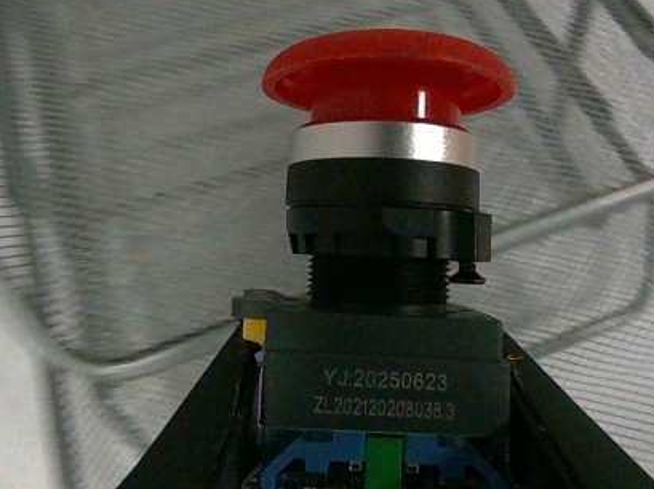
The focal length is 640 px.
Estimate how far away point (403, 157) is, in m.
0.083
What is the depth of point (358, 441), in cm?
7.8
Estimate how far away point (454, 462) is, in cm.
7.8
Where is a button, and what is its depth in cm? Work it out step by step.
Position in the image: (384, 88)
Opposite edges: (264, 74), (514, 80)
Span in the image = √((514 − 264)² + (80 − 74)²) = 250 px
Real span ≈ 3.5 cm
Distance from the camera = focal length × real span / span in the image = 640 × 3.5 / 250 = 9.0 cm
